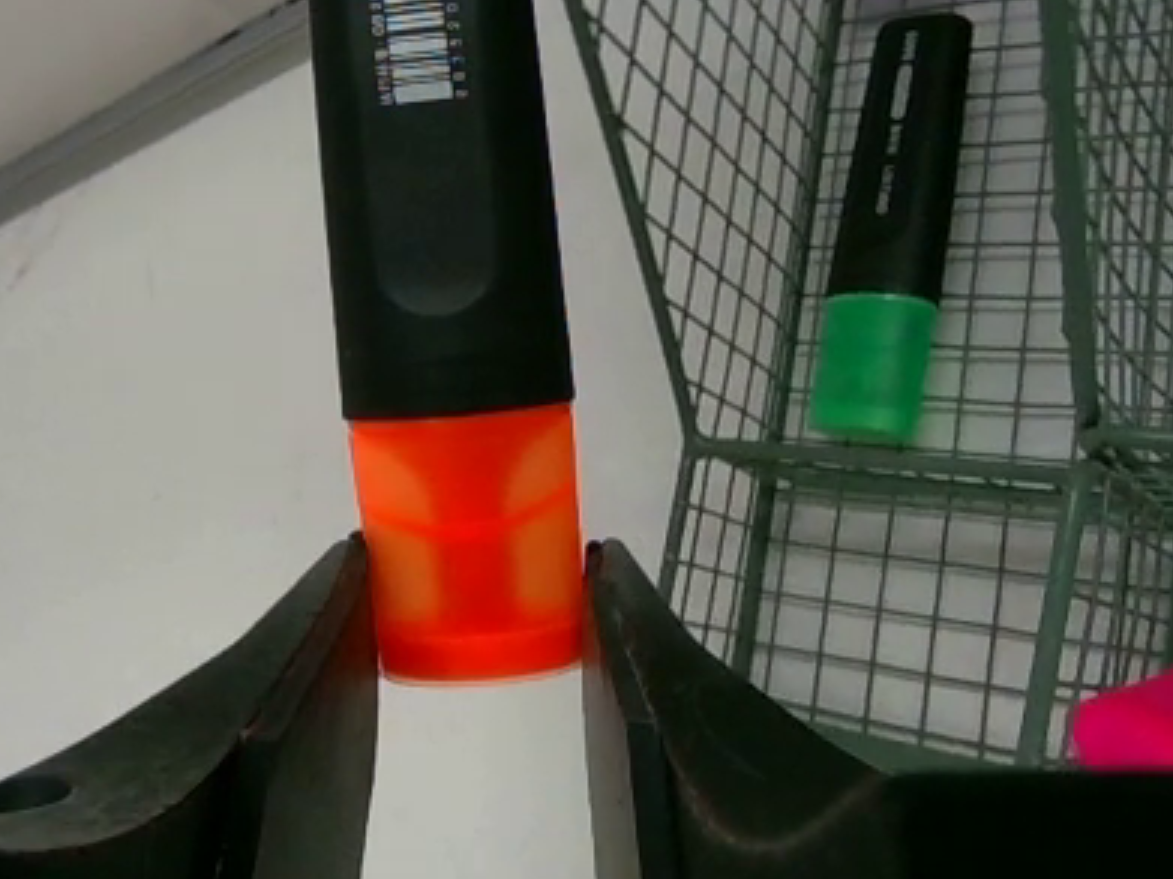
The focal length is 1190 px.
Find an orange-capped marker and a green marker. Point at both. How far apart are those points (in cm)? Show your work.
Orange-capped marker: pixel (439, 196), depth ≈ 13.0 cm
Green marker: pixel (898, 202), depth ≈ 27.4 cm
Offset across the image ≈ 9.9 cm
Depth offset = 27.4 - 13.0 = 14.4 cm
Total distance = √(offset across the image² + depth offset²) = √(9.9² + 14.4²) = 17.5 cm
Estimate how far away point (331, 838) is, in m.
0.099
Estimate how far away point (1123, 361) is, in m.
0.238
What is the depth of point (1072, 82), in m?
0.154
